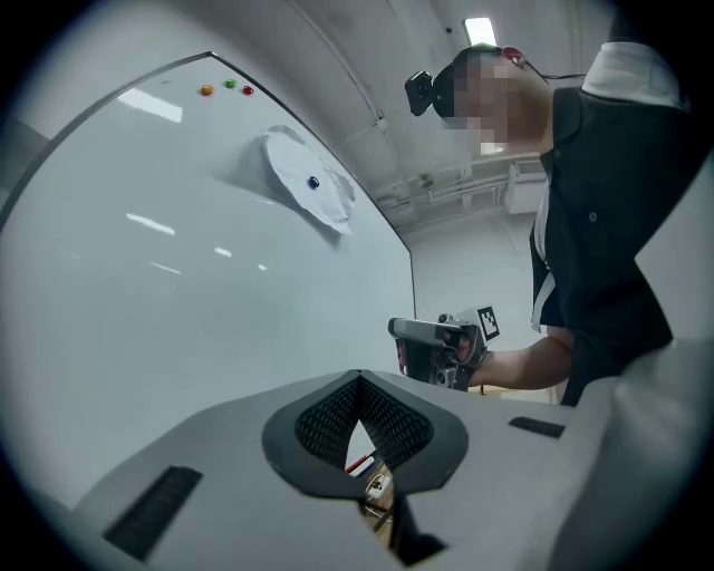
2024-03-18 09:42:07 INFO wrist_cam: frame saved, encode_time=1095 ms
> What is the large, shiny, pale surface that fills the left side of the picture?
It is a whiteboard.
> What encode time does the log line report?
The log line reports an encode time of 1095 ms.
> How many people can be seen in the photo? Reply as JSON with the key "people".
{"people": 1}
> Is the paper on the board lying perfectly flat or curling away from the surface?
Curling away
> Camera-to-sheet located at (307, 184) range?
35.0 centimetres
> What's the distance to pixel (414, 212) from the camera position?
247.1 centimetres
